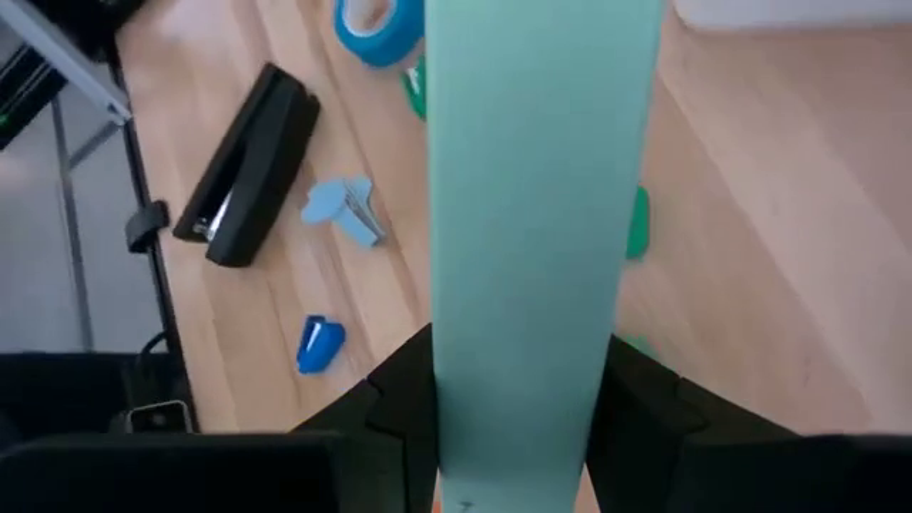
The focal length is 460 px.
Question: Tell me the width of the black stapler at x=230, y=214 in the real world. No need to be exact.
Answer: 6 cm.

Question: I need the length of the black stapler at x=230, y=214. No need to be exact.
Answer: 15 cm.

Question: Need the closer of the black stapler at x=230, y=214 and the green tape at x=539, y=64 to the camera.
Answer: The green tape.

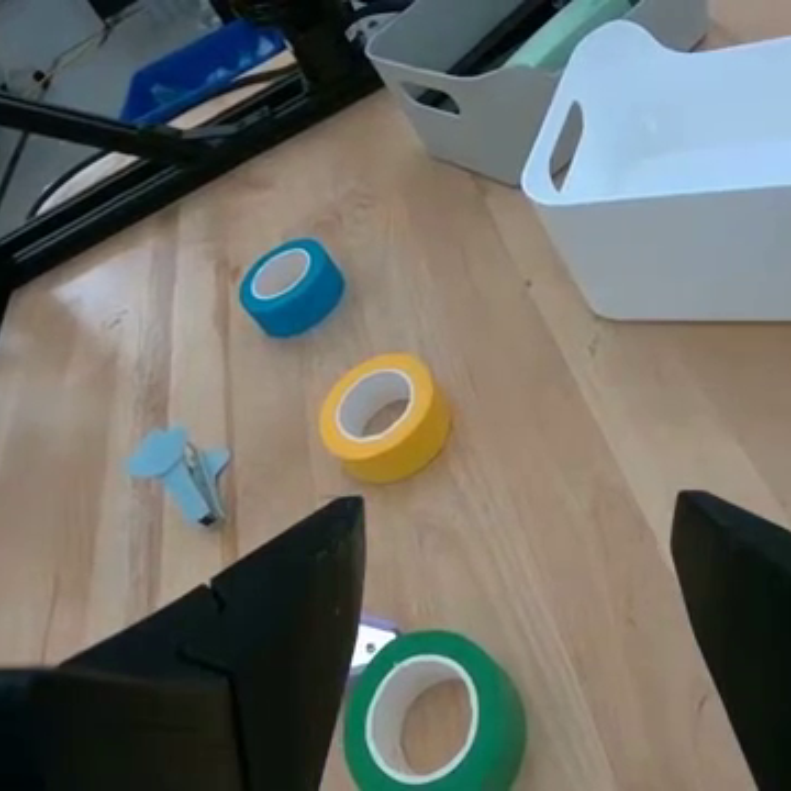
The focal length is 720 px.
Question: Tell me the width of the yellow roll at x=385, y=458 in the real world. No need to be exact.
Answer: 6 cm.

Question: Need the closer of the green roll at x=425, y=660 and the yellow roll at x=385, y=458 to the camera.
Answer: The green roll.

